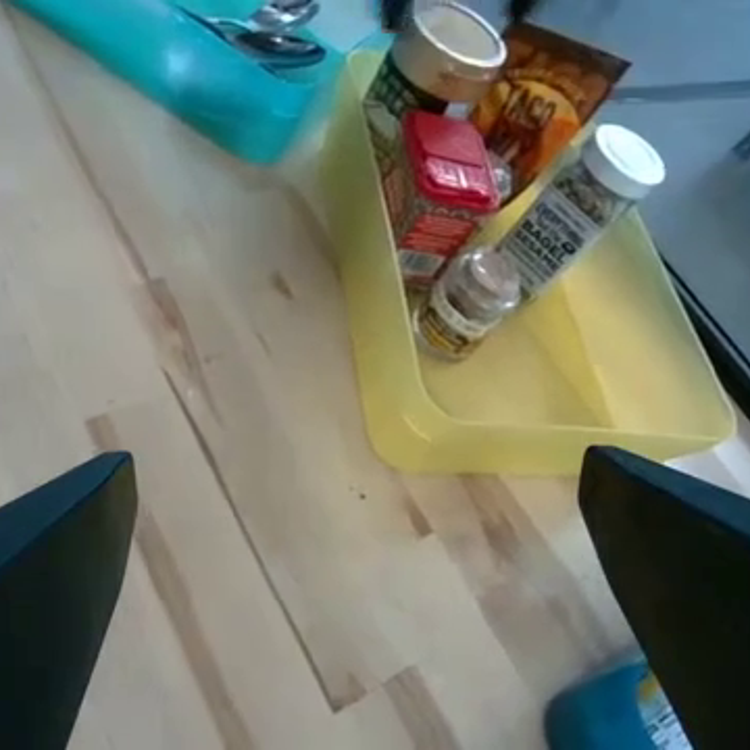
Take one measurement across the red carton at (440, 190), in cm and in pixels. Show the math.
True span ~ 7.7 cm
Edge pixels: (425, 112), (453, 255)
Span in pixels = sqrt((453 - 425)**2 + (255 - 112)**2) = 146 px
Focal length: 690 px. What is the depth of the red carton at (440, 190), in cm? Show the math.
Depth = focal length * true span / span in pixels = 690 * 7.7 / 146 = 36.4 cm
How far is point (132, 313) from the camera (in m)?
0.34
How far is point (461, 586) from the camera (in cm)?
31.9
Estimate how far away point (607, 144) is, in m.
0.36
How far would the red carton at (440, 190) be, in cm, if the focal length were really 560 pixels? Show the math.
Depth = focal length * true span / span in pixels = 560 * 7.7 / 146 = 29.5 cm
